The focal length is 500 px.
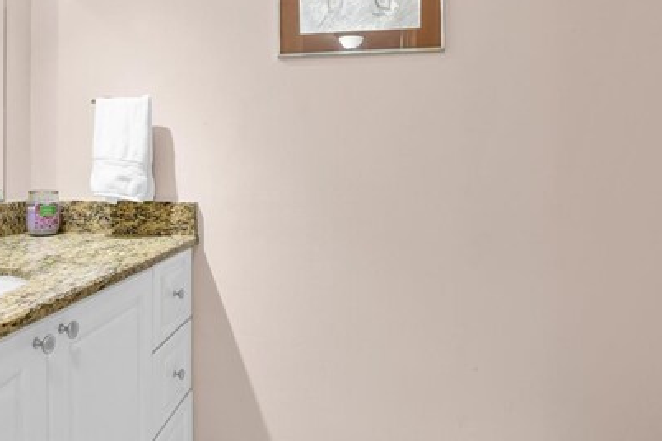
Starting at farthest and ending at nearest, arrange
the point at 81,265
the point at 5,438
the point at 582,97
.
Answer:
the point at 582,97
the point at 81,265
the point at 5,438

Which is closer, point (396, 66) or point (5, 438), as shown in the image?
point (5, 438)

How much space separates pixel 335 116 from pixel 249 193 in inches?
14.6

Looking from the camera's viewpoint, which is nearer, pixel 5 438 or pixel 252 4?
pixel 5 438

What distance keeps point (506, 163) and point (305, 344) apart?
838mm

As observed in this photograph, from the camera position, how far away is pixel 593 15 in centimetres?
152

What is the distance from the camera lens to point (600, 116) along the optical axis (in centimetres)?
155

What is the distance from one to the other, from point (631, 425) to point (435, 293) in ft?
2.13

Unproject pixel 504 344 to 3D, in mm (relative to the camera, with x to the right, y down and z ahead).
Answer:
(510, 366, 1641)

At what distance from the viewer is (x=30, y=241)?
1470mm

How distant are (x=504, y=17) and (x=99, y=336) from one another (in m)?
1.40

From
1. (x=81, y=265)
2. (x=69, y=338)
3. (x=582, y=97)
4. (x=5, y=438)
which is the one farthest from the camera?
(x=582, y=97)

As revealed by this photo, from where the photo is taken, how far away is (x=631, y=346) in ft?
5.32

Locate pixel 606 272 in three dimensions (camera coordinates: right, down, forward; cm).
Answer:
(79, 14, 160)

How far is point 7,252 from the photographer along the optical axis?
1.26 metres

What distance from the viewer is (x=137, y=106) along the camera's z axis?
154cm

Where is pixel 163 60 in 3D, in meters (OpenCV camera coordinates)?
(-0.56, -0.54, 1.60)

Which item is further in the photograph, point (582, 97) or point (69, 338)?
point (582, 97)

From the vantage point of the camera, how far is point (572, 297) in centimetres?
162

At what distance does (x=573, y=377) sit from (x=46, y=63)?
6.49 ft

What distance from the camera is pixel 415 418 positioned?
66.2 inches

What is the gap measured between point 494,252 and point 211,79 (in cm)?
104

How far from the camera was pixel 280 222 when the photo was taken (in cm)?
164
